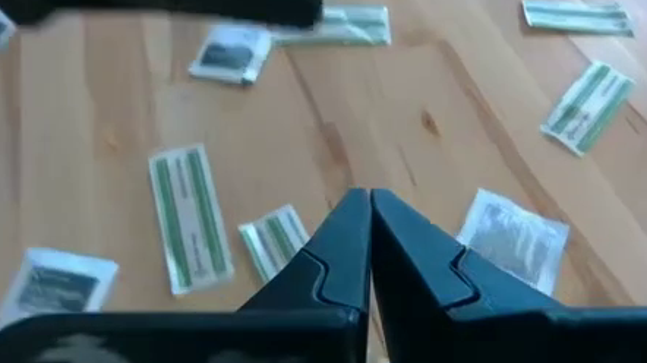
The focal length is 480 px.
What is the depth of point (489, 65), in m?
0.354
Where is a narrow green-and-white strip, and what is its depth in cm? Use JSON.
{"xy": [581, 114], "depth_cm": 33.0}
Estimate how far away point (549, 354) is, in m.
0.038
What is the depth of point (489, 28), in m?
0.375
